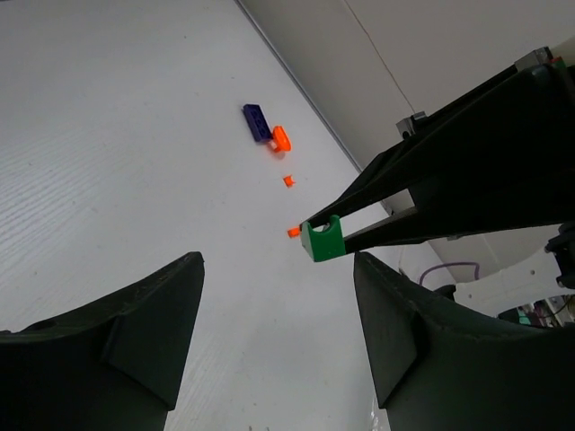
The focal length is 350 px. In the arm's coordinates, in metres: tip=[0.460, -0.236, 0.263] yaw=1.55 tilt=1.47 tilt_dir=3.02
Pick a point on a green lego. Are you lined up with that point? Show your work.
Green lego: pixel (324, 246)
Spot straight below the gripper: (87, 344)
Gap right in the image ≈ 0.024 m
Gap up in the image ≈ 0.011 m
Image right, in the arm's axes = (cos(yaw), sin(yaw)) = (cos(1.55), sin(1.55)) = (0.021, 1.000)
Image up, in the arm's axes = (-sin(yaw), cos(yaw)) = (-1.000, 0.021)
Move = gap right · image right + gap up · image up = 0.024 · (0.021, 1.000) + 0.011 · (-1.000, 0.021) = (-0.010, 0.024) m
New position = tip + move = (0.460, -0.236) + (-0.010, 0.024) = (0.450, -0.212) m
Distance to move = √((-0.010)² + 0.024²) = 0.026 m
Lined up (within 0.02 m)? 0.026 ≥ 0.02, so no
